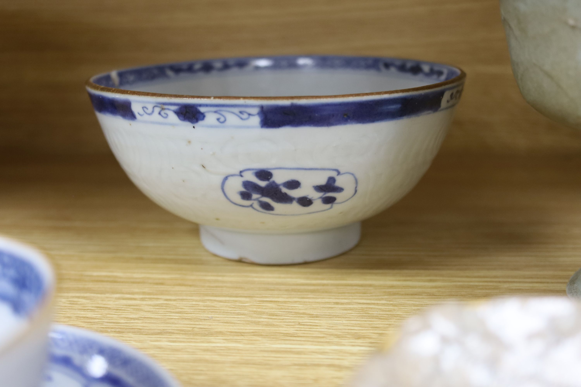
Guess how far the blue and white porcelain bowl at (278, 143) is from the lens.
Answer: The blue and white porcelain bowl at (278, 143) sits about 35.2 cm away.
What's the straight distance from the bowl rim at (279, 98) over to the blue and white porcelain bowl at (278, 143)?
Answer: They're about 1.7 cm apart.
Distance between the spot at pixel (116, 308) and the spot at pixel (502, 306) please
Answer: The distance is about 16.2 cm.
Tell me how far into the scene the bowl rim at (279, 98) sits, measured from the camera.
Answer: The depth is 34.7 cm.
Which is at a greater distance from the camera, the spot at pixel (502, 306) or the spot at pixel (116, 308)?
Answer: That would be the spot at pixel (116, 308).
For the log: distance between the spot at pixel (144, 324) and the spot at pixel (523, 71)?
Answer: My estimate is 16.7 cm.
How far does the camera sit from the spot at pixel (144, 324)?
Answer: I'd estimate 34.5 cm.
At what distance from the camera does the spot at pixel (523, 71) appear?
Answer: About 34.1 cm from the camera.
